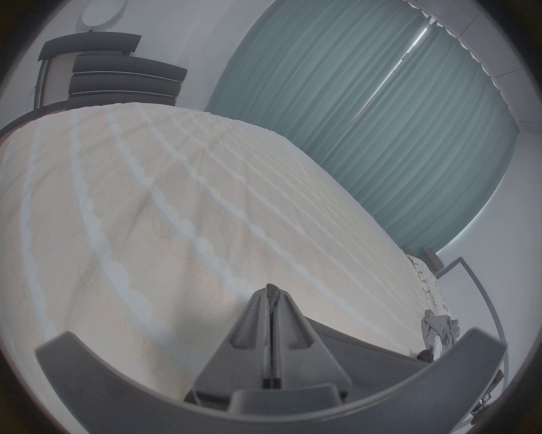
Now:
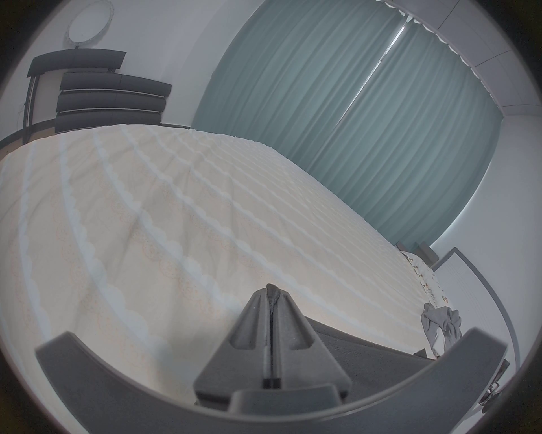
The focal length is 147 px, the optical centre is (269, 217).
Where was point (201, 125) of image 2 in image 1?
[215, 110]
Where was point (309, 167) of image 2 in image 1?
[322, 160]
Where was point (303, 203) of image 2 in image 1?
[316, 195]
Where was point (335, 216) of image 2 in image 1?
[346, 212]
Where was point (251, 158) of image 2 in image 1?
[266, 146]
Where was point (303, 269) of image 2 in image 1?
[315, 260]
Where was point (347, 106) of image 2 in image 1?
[365, 102]
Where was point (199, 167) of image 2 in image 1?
[214, 149]
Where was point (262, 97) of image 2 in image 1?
[279, 87]
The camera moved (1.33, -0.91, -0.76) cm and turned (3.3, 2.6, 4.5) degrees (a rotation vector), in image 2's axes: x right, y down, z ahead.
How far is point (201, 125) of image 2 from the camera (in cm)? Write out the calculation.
Match in image 1: (215, 110)
Lens distortion: too large to triangulate
Estimated depth ≈ 171.6 cm
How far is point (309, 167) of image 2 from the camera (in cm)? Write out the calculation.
Match in image 1: (322, 160)
Lens distortion: small
Without the rotation = (322, 160) rotated by (-3.3, -2.6, -4.5) degrees = (309, 167)
Disparity in x = 309 - 309 = 0 px, too small to triangulate
Estimated depth ≈ 141.3 cm
